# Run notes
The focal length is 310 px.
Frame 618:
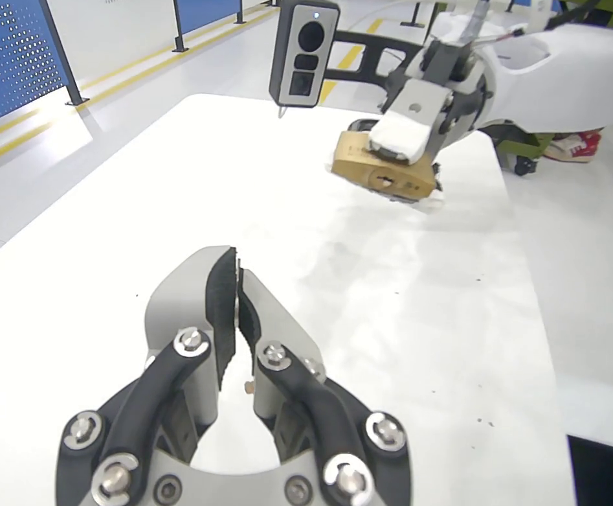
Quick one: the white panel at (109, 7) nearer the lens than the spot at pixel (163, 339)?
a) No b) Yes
a) No
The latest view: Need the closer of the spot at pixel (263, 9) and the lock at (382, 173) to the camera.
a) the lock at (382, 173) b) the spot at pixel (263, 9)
a) the lock at (382, 173)
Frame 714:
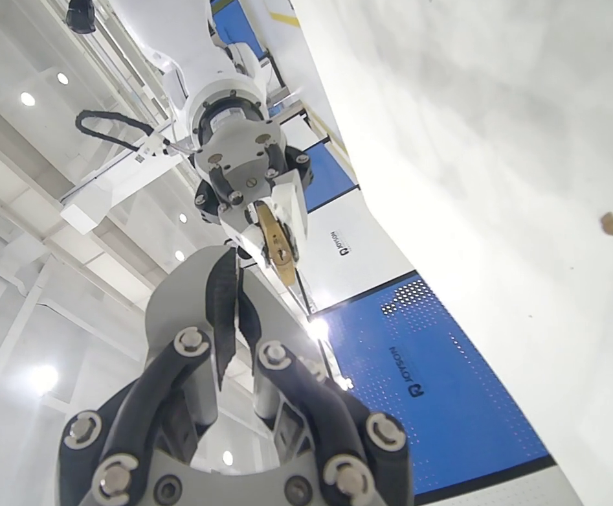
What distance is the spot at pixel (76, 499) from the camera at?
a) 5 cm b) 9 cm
a) 5 cm
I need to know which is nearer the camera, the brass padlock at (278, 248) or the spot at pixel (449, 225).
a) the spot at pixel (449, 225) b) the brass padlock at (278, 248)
b) the brass padlock at (278, 248)
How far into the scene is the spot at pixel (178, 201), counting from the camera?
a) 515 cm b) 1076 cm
a) 515 cm
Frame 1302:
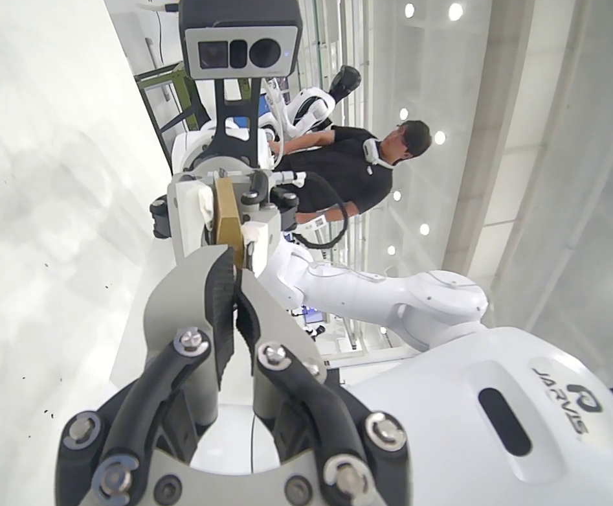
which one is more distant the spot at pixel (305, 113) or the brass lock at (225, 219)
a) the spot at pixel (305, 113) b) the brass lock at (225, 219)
a) the spot at pixel (305, 113)
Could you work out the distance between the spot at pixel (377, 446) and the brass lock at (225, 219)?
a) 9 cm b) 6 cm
a) 9 cm
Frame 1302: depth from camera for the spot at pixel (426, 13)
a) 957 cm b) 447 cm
b) 447 cm
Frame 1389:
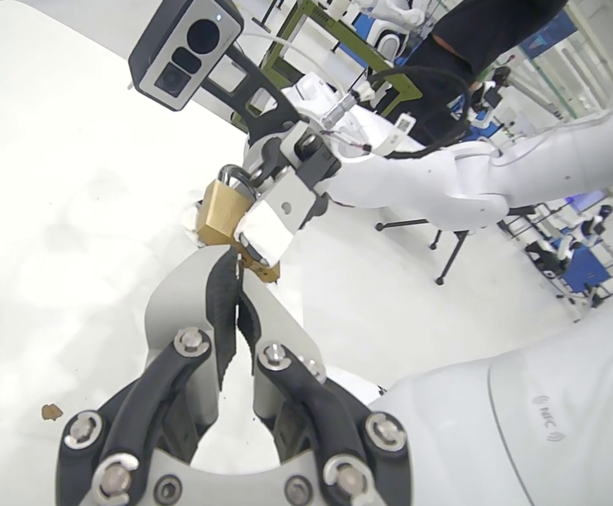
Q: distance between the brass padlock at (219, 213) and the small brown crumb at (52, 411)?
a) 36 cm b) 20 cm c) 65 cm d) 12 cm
b) 20 cm
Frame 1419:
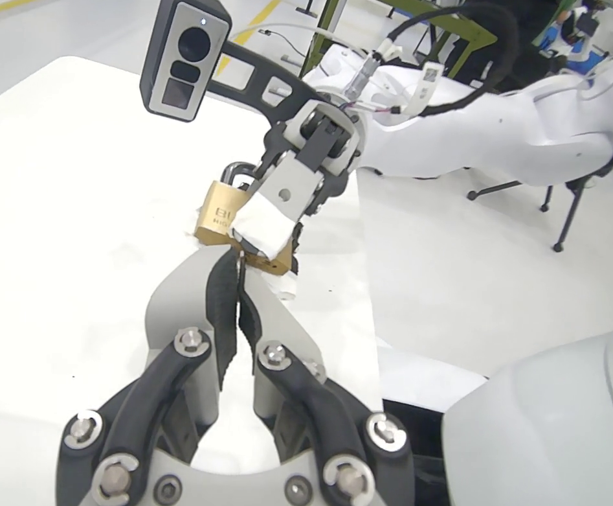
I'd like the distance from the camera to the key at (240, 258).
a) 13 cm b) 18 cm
a) 13 cm
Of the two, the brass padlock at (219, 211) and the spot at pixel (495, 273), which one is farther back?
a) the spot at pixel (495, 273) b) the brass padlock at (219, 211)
a) the spot at pixel (495, 273)
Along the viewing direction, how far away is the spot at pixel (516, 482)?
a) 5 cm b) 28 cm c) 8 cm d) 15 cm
b) 28 cm
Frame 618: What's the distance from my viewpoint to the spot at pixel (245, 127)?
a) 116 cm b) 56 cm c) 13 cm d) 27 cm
b) 56 cm
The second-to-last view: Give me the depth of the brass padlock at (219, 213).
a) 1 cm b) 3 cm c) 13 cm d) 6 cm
c) 13 cm
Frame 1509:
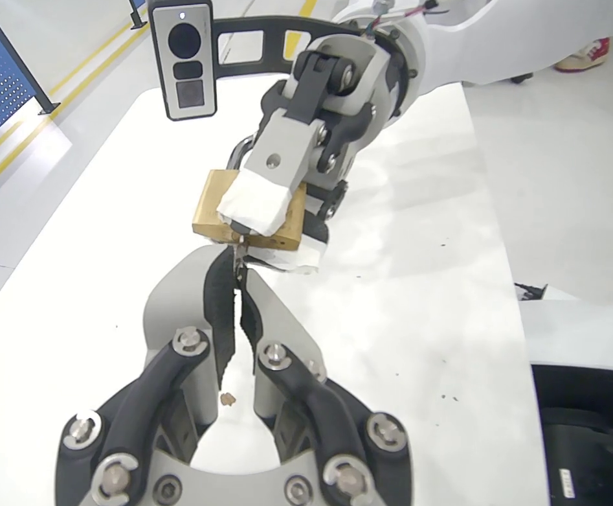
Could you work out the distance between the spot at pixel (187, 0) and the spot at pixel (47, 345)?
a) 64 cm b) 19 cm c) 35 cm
c) 35 cm
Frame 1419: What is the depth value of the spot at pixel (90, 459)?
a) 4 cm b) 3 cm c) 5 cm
c) 5 cm
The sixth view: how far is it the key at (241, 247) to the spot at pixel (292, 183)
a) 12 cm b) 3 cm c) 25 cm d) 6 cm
b) 3 cm
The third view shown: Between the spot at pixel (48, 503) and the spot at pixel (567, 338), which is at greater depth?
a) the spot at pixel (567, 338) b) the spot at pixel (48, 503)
a) the spot at pixel (567, 338)
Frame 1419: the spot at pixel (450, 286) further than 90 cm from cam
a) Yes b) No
a) Yes
